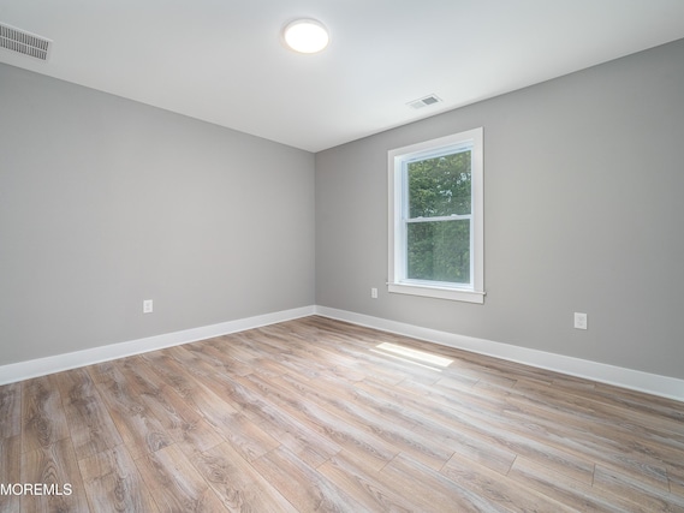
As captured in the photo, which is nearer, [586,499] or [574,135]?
[586,499]

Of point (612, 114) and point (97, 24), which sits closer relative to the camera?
point (97, 24)

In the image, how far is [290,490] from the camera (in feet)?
4.18

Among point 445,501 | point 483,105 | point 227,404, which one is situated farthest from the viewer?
point 483,105

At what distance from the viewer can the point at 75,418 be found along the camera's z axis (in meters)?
1.77

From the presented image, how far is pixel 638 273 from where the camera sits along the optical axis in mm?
2167

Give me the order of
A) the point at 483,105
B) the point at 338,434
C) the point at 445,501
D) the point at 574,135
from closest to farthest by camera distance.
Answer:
the point at 445,501, the point at 338,434, the point at 574,135, the point at 483,105

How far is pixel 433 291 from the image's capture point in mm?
3221

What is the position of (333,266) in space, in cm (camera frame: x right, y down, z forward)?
(-13, 14, 426)

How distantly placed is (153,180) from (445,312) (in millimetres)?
3217

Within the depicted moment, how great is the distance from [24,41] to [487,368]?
4142mm

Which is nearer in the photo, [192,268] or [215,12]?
[215,12]

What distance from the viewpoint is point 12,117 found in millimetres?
2252

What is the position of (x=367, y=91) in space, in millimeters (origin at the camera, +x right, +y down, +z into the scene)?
(219, -1461, 2692)

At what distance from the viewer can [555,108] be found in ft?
8.11

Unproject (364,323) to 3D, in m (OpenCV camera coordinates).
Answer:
(0.28, 0.87, 3.88)

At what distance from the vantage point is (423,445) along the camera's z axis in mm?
1579

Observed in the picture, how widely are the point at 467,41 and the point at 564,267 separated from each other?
1.84 m

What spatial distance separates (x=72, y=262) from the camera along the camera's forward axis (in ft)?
8.23

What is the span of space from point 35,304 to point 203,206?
5.31 feet

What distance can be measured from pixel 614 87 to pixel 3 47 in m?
4.31

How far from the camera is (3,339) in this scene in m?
2.21

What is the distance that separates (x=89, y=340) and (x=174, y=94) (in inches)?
90.9
